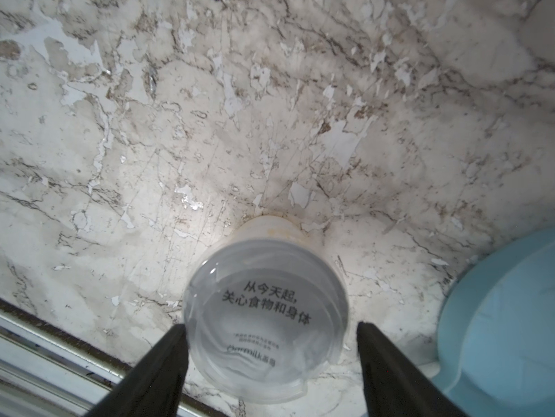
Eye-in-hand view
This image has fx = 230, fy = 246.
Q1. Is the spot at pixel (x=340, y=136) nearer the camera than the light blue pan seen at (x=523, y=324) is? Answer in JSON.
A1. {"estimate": true}

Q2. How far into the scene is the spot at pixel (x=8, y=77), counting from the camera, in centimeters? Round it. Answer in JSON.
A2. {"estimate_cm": 12}

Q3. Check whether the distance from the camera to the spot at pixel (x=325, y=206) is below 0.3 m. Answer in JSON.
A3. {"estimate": true}

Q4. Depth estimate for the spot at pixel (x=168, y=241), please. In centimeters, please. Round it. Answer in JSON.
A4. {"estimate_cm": 15}

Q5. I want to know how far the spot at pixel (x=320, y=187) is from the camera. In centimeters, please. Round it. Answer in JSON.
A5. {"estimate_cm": 14}

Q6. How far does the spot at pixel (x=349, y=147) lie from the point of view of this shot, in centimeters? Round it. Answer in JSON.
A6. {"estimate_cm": 14}

